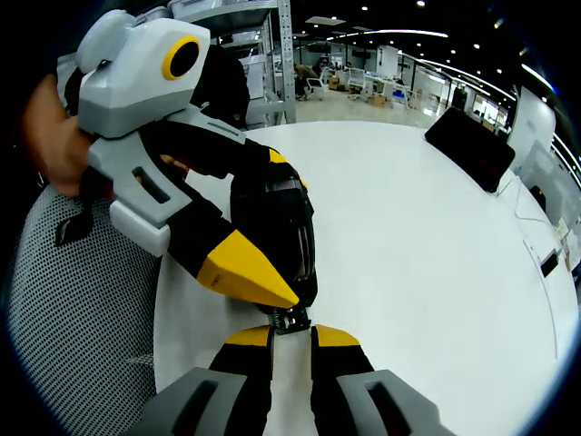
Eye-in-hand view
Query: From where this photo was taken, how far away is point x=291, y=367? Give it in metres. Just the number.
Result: 0.114
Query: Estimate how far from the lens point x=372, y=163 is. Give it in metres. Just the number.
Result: 0.268
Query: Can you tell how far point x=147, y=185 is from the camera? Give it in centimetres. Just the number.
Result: 7.4
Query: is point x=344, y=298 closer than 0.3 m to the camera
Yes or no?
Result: Yes
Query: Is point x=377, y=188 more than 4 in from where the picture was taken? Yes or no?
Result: Yes
